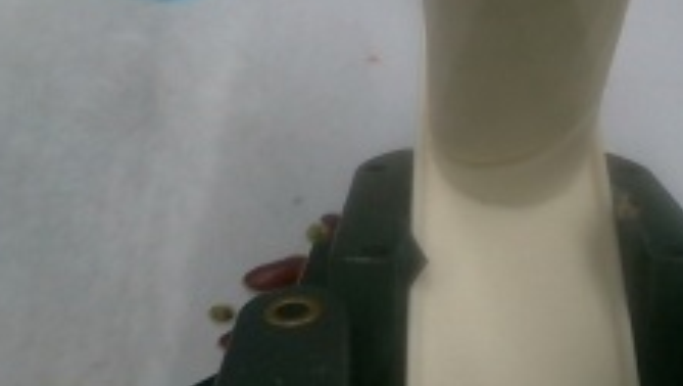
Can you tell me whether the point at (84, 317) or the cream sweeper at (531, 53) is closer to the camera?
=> the cream sweeper at (531, 53)
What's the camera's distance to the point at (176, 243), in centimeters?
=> 17cm
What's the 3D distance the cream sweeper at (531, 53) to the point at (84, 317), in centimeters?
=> 12cm
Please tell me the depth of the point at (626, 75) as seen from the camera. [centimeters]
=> 22cm
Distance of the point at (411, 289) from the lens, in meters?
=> 0.08m
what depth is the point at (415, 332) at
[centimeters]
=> 8cm
